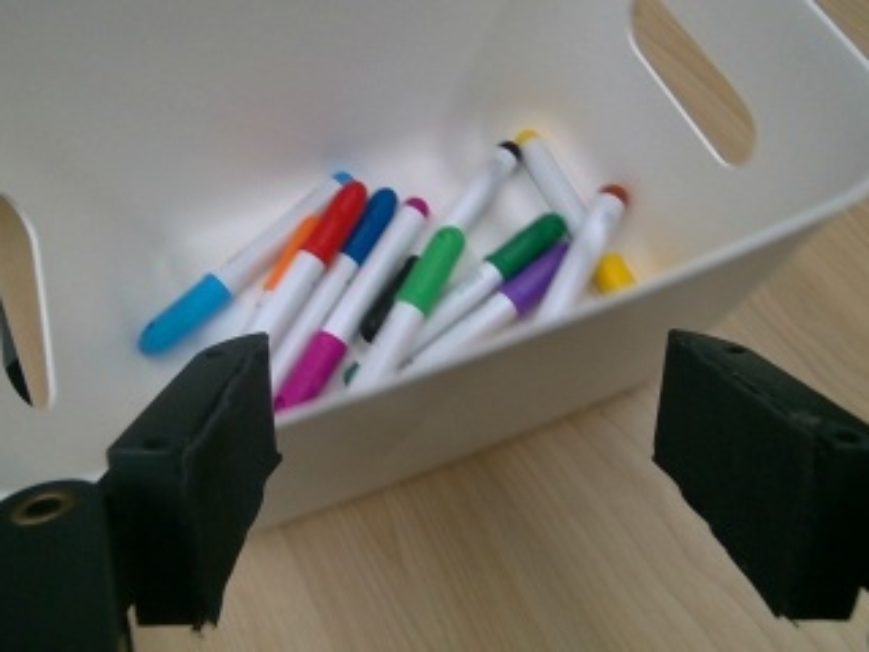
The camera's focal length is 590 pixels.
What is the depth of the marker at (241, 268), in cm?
29.5
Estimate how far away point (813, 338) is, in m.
0.282
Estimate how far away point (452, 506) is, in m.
0.257
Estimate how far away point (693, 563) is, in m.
0.244
